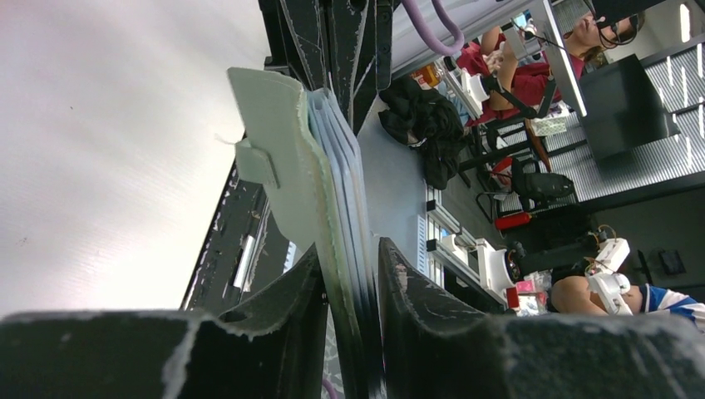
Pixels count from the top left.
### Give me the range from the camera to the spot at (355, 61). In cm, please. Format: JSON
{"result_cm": 17.0}

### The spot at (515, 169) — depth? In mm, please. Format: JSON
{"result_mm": 4063}

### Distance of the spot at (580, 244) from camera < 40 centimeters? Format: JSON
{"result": false}

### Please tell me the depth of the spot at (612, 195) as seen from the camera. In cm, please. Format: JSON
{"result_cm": 383.6}

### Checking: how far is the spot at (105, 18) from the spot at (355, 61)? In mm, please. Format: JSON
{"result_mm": 390}

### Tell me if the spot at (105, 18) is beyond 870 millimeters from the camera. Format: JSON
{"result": false}

